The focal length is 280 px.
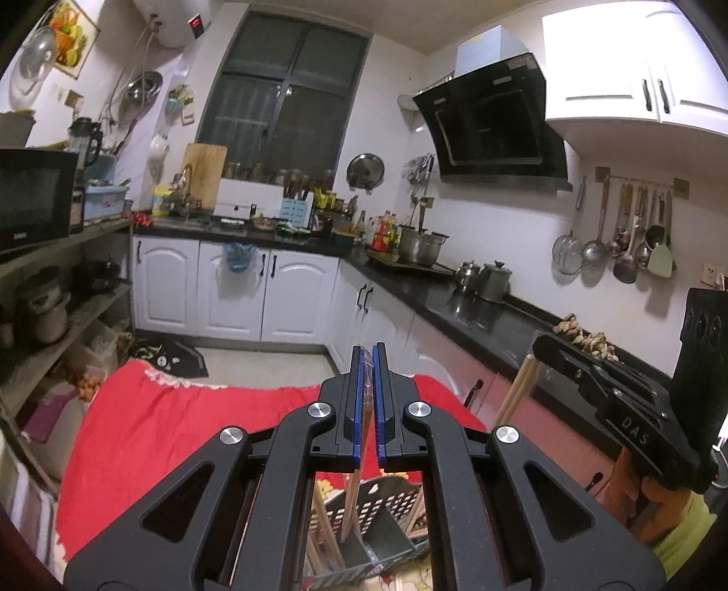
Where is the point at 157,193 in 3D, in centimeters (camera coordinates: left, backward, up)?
(142.0, -146.7, 65.9)

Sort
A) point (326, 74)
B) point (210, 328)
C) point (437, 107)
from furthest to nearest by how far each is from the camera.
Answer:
point (326, 74), point (210, 328), point (437, 107)

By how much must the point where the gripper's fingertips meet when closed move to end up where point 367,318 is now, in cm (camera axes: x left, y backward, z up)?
(-2.0, -114.2, -9.9)

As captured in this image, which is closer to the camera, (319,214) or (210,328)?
(210,328)

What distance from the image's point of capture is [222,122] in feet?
5.614

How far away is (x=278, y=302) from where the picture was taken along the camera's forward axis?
1603 millimetres

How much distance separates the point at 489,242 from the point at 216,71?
2239 millimetres

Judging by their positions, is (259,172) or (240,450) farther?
(259,172)

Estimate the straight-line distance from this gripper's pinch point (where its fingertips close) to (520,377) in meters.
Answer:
0.121

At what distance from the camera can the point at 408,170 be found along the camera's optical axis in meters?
2.033

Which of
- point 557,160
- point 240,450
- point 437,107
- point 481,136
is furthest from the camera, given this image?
point 437,107

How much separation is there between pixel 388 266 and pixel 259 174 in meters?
1.280

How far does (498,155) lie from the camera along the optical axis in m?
1.114

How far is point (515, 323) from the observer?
865 mm

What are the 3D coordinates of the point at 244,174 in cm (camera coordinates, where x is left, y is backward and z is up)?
(87.8, -180.8, 84.3)

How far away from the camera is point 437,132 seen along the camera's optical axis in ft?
4.661

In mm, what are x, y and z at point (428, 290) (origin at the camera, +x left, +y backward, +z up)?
(-253, -1079, -3)

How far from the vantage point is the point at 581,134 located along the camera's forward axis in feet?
2.129

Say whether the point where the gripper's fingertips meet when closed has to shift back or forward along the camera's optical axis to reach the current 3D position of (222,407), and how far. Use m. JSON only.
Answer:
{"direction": "forward", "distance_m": 0.321}

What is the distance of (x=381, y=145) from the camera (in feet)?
6.724

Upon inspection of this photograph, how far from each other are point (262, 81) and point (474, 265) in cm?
210.7

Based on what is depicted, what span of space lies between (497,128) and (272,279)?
1418 millimetres

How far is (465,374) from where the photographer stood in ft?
2.263

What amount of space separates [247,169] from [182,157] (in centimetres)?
52.7

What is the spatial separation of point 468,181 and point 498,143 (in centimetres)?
33.5

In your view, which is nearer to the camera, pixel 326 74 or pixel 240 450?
pixel 240 450

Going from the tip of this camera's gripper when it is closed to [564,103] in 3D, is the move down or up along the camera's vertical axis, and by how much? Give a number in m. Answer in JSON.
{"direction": "up", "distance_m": 0.658}
